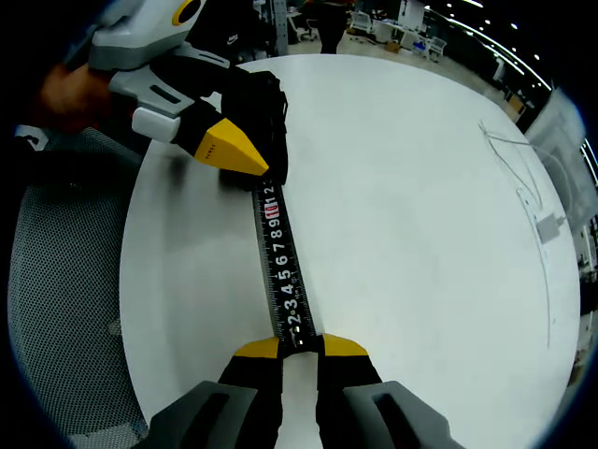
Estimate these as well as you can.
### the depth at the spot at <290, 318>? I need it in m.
Roughly 0.109m

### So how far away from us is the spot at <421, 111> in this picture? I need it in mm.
Roughly 221mm

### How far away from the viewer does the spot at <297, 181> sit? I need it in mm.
Roughly 165mm

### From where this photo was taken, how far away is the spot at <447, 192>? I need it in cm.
Roughly 16.4cm

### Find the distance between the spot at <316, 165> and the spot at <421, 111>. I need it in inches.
Roughly 8.8in

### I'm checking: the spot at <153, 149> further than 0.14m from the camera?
Yes

